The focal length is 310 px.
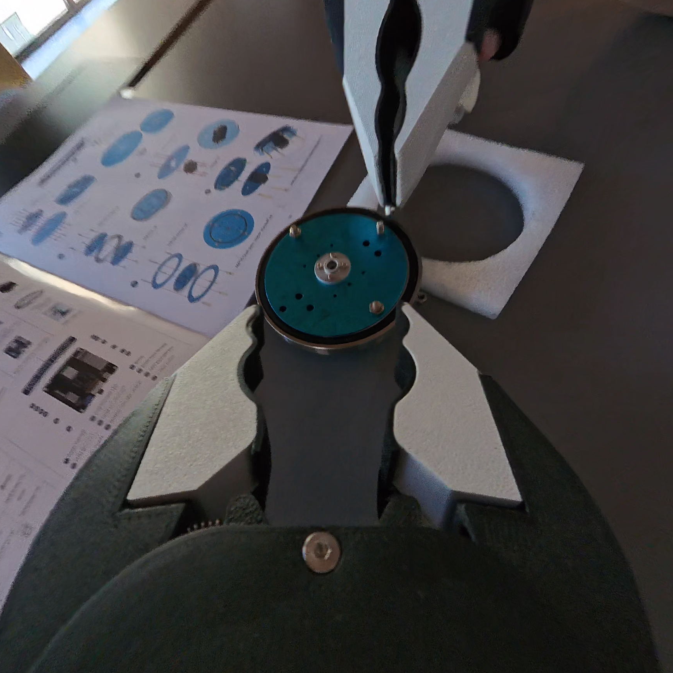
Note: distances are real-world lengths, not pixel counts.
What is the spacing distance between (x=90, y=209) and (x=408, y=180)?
0.900ft

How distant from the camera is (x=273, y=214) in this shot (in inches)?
9.21

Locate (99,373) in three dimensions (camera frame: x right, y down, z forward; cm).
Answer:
(-14.0, 2.1, 18.2)

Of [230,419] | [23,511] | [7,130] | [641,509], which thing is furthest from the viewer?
[7,130]

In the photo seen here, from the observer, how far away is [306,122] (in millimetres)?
273

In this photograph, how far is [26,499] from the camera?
0.16 m

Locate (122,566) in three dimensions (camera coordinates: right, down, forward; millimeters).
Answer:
(-36, 38, 52)

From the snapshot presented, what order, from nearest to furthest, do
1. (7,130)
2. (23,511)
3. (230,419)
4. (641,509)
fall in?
(230,419), (641,509), (23,511), (7,130)

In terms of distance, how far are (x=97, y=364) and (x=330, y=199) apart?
190mm

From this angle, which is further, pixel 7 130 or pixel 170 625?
pixel 7 130

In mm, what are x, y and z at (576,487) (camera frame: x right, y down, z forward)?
(48, 30, 64)

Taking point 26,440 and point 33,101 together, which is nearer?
point 26,440

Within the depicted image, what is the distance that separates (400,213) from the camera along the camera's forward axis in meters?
0.22

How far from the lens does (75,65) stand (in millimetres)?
386

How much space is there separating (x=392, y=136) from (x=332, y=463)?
0.17 metres

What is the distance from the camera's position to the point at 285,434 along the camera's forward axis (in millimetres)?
168

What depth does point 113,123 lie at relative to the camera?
316 millimetres

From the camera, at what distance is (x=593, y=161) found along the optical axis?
213 millimetres

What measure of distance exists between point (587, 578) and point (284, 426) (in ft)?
0.45

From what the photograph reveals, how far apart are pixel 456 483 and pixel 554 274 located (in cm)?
17.1

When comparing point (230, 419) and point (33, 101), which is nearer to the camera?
point (230, 419)

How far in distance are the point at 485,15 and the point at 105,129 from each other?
1.201ft

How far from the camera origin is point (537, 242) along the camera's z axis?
17.9 cm
